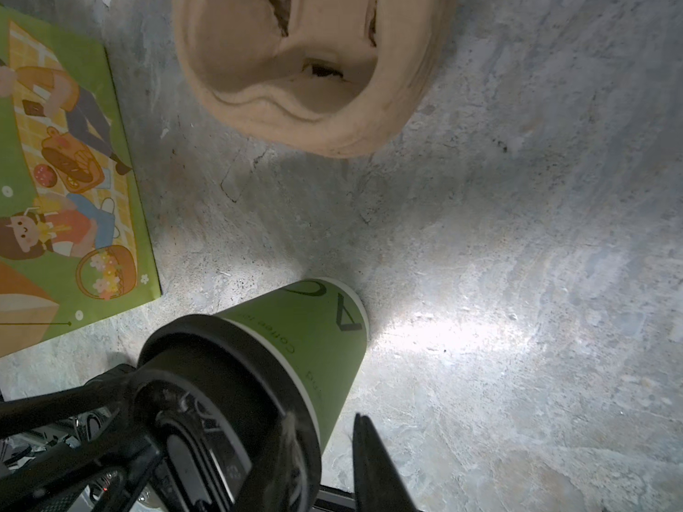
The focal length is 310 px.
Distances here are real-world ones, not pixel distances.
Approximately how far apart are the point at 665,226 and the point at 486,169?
75 mm

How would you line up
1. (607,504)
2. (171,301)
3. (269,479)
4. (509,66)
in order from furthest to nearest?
(171,301) > (607,504) > (509,66) > (269,479)

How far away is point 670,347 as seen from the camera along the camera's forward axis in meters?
0.154

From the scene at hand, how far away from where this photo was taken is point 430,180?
17.7cm

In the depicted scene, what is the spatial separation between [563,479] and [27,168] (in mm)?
374

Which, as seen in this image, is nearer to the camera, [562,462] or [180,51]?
[180,51]

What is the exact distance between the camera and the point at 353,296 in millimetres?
200

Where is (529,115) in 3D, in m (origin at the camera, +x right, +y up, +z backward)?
(0.088, 0.062, -0.155)

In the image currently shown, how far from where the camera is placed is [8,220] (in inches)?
7.13

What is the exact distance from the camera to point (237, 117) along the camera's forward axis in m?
0.125

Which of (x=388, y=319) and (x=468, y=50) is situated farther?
(x=388, y=319)

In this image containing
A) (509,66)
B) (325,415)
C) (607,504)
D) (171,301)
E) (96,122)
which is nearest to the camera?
(325,415)

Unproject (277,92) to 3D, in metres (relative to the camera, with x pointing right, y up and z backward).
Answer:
(-0.025, 0.059, -0.118)

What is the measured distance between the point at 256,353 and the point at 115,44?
0.935ft

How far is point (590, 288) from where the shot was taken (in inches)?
6.31

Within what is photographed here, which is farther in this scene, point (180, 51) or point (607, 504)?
point (607, 504)

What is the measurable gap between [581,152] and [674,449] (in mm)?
140

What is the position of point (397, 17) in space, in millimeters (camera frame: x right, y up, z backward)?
(17, 68, -97)

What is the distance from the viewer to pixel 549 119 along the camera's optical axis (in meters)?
0.153

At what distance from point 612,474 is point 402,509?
0.571 ft

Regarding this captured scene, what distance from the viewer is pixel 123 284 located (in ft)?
0.817

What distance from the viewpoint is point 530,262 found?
6.58 inches
